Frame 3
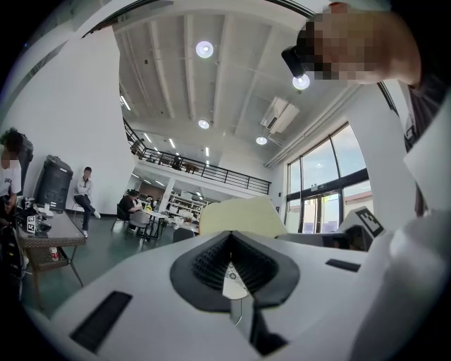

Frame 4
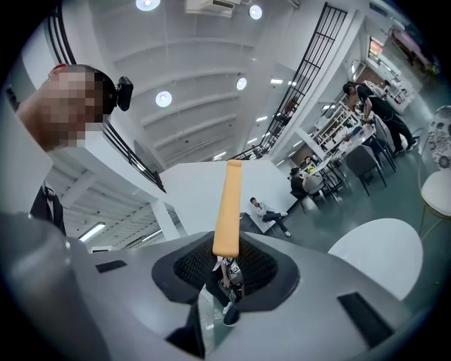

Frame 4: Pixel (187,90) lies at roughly 3.73 meters from the camera.
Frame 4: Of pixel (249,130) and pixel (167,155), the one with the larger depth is pixel (249,130).
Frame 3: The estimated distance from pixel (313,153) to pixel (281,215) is 2.97 meters.
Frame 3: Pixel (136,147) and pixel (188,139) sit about 3.08 meters from each other.
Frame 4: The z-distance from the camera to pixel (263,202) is 2.94 meters.
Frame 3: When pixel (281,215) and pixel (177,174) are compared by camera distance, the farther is pixel (177,174).
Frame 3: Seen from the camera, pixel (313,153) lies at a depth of 3.65 meters.
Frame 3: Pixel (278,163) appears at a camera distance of 5.73 meters.
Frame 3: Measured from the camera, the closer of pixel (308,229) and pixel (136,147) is pixel (308,229).
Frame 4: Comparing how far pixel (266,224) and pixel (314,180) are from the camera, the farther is pixel (266,224).
